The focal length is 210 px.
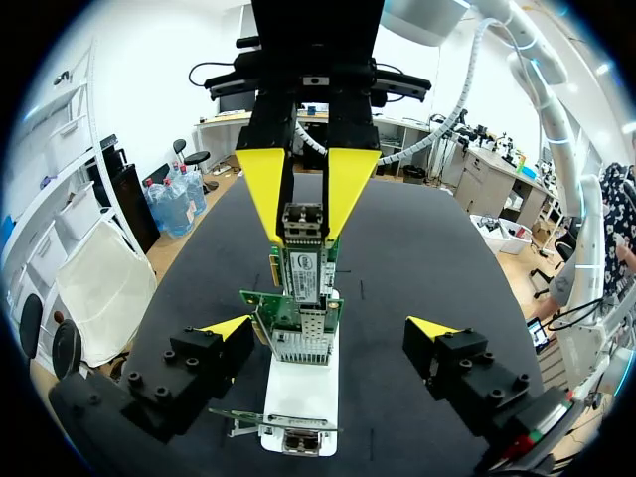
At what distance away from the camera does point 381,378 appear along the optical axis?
0.209 meters

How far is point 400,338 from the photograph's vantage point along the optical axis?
249 millimetres

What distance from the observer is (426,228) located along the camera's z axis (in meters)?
0.444

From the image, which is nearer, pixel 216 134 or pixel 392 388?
pixel 392 388

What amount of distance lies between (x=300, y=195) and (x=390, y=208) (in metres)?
0.224

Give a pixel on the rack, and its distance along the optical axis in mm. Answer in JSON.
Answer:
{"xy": [303, 393], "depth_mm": 186}

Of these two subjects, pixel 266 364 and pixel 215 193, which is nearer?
pixel 266 364

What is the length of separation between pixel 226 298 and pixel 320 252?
9.56 inches

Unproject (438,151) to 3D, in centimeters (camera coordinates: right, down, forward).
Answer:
(138.8, -114.4, 217.0)

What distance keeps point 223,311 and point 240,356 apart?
205mm

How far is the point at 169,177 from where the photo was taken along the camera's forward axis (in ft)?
4.541

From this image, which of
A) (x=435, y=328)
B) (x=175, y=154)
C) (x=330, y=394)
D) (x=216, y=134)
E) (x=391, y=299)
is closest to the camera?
(x=435, y=328)

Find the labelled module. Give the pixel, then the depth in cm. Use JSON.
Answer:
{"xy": [303, 271], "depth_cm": 11.0}

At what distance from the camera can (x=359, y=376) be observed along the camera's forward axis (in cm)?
21.1

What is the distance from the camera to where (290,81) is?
0.336 feet

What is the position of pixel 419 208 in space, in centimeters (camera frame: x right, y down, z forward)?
(24.3, -9.2, 50.9)

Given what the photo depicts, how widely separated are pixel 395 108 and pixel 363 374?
293.4 centimetres

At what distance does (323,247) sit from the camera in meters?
0.103

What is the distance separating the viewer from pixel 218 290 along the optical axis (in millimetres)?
287
